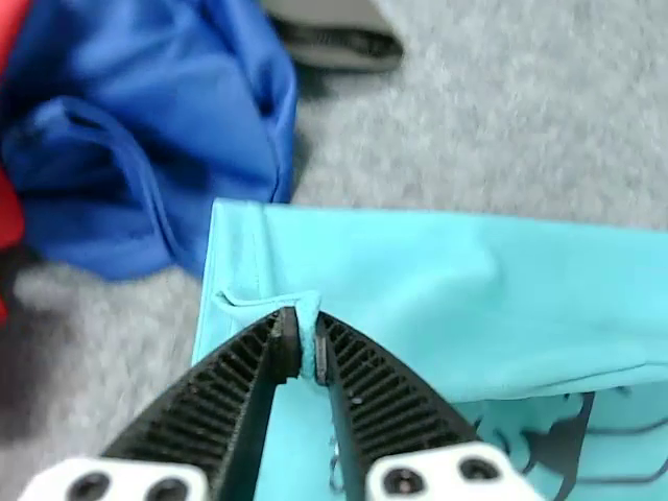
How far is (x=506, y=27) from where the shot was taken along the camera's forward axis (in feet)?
0.81

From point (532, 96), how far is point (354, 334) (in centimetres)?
18.4

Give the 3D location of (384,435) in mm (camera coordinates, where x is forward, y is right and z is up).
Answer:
(85, 11, -34)

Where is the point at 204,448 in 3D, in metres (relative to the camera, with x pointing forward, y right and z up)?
(0.081, -0.020, -0.035)

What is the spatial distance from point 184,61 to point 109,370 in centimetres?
12.7

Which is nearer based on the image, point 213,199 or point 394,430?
point 394,430

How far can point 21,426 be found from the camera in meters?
0.19

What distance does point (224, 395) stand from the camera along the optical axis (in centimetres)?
9.5

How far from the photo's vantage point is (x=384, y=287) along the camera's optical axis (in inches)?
6.87

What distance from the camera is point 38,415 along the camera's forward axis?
0.624ft

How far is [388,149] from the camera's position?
0.765 feet

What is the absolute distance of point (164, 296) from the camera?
0.21m

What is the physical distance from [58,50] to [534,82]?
0.709 feet

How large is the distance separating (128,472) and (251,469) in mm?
26

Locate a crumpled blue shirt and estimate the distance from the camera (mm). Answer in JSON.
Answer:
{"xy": [147, 125], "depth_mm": 195}

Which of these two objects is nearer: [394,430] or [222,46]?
[394,430]

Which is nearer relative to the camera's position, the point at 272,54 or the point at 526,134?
the point at 272,54

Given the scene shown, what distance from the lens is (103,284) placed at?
0.21 meters
